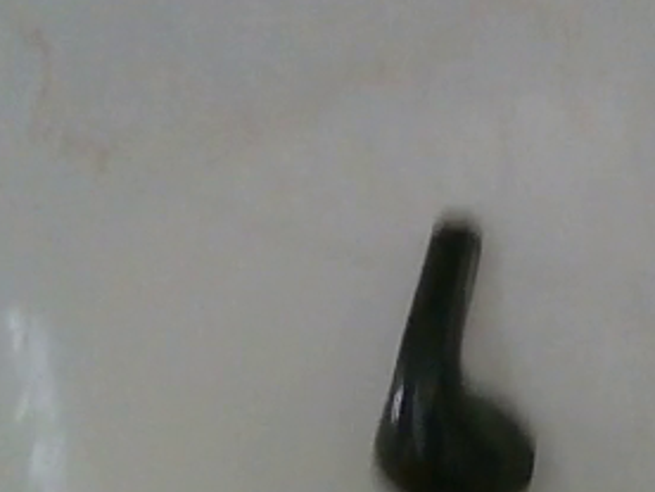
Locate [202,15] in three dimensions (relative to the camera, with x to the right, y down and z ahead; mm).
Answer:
(-15, -29, 124)

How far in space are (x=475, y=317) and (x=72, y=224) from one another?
0.050 metres

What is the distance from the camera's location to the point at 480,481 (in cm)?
9.6

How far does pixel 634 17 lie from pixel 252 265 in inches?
2.22

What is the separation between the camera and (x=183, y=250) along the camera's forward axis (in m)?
0.113

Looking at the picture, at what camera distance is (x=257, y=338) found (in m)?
0.108

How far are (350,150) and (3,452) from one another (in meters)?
0.053

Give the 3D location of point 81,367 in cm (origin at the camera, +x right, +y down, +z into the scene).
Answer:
(-2.8, 1.4, 11.0)

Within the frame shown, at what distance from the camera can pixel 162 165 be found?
118 mm

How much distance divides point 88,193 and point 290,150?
0.025 m

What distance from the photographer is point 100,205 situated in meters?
0.117

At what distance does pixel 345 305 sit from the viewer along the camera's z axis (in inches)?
4.25

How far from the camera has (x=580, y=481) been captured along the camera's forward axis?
9.7 centimetres

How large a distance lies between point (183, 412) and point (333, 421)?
1.7cm

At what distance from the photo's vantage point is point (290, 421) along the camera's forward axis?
10.4 centimetres

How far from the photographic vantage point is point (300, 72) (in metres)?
0.119

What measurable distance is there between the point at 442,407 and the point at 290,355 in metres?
0.019

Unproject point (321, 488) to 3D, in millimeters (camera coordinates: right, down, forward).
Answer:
(-1, 26, 101)
